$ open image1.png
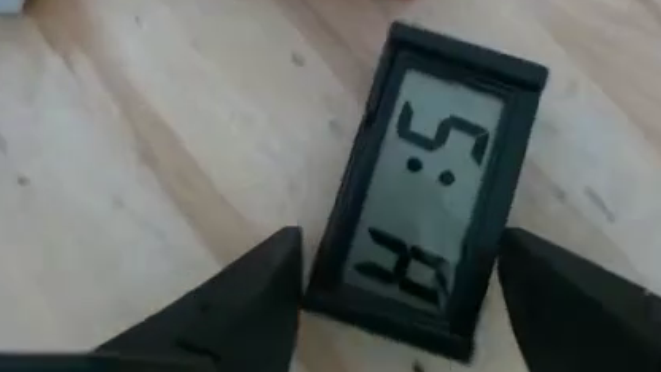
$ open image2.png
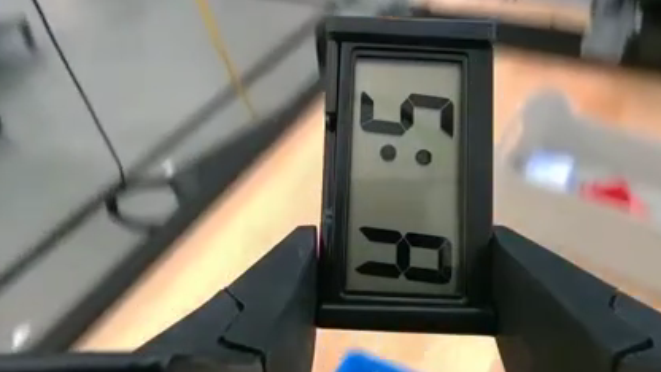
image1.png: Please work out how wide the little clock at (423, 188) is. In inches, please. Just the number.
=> 1.3
